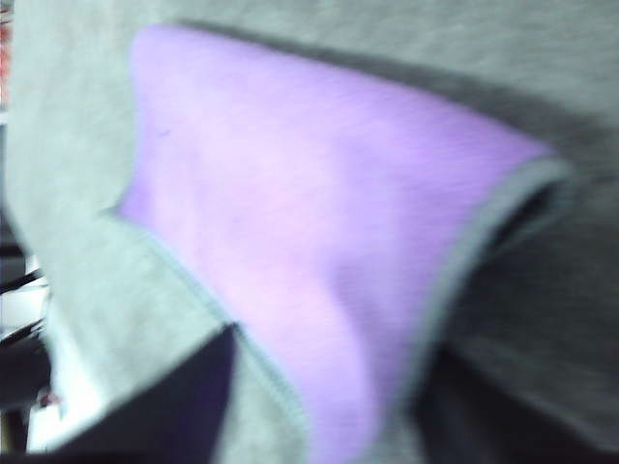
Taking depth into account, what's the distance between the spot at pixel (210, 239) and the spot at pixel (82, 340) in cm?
24.3
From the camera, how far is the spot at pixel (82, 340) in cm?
37.3
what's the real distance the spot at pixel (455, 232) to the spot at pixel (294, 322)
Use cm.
7.7
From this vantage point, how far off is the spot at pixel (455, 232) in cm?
9.8
